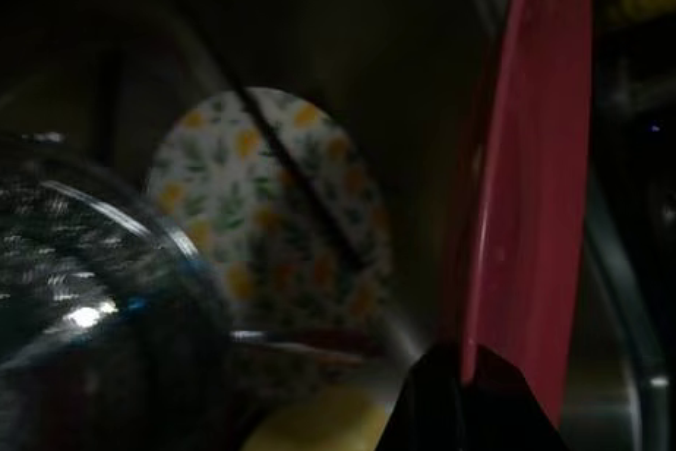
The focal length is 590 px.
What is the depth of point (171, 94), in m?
0.313
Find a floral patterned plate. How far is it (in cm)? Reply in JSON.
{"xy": [218, 180], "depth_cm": 33.2}
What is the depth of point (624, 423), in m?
0.461
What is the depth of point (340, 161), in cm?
40.0
